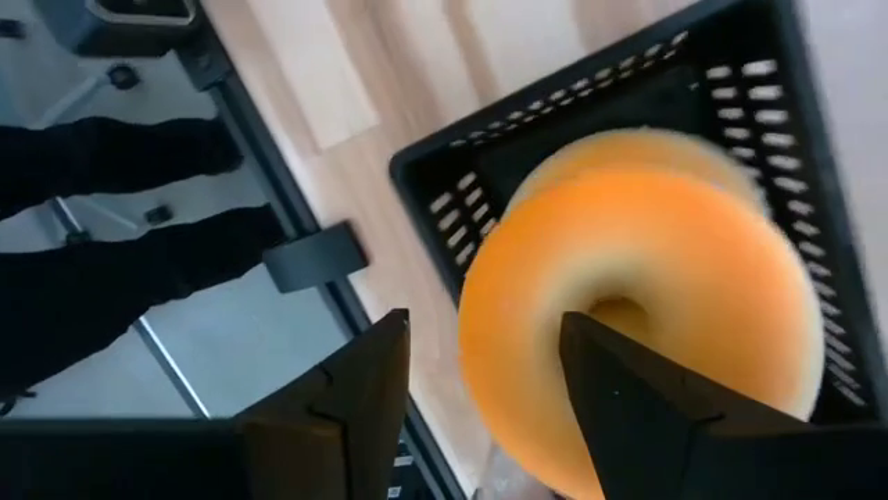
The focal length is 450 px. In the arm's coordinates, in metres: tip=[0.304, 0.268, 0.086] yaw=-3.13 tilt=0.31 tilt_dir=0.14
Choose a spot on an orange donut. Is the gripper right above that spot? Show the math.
Orange donut: at (630, 234)
Spot straight below the gripper: (488, 327)
Offset right in the image ~ 0.028 m
Offset up in the image ~ 0.026 m
Image right, in the arm's axes = (cos(yaw), sin(yaw)) = (cos(-3.13), sin(-3.13)) = (-1.000, -0.012)
Image up, in the arm's axes = (-sin(yaw), cos(yaw)) = (0.012, -1.000)
Move = offset right * image right + offset up * image up = 0.028 * (-1.000, -0.012) + 0.026 * (0.012, -1.000) = (-0.028, -0.026) m
Target = tip + move = (0.304, 0.268) + (-0.028, -0.026) = (0.276, 0.242) m
Length of the move = sqrt((-0.028)**2 + (-0.026)**2) = 0.038 m
Lined up (within 0.02 m)? 0.038 >= 0.02, so no
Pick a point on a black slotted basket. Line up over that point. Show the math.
Black slotted basket: at (704, 77)
Spot straight below the gripper: (488, 327)
Offset right in the image ~ 0.053 m
Offset up in the image ~ 0.056 m
Image right, in the arm's axes = (cos(yaw), sin(yaw)) = (cos(-3.13), sin(-3.13)) = (-1.000, -0.012)
Image up, in the arm's axes = (-sin(yaw), cos(yaw)) = (0.012, -1.000)
Move = offset right * image right + offset up * image up = 0.053 * (-1.000, -0.012) + 0.056 * (0.012, -1.000) = (-0.052, -0.057) m
Target = tip + move = (0.304, 0.268) + (-0.052, -0.057) = (0.252, 0.211) m
Length of the move = sqrt((-0.052)**2 + (-0.057)**2) = 0.077 m
Already lined up (within 0.02 m)? 0.077 >= 0.02, so no
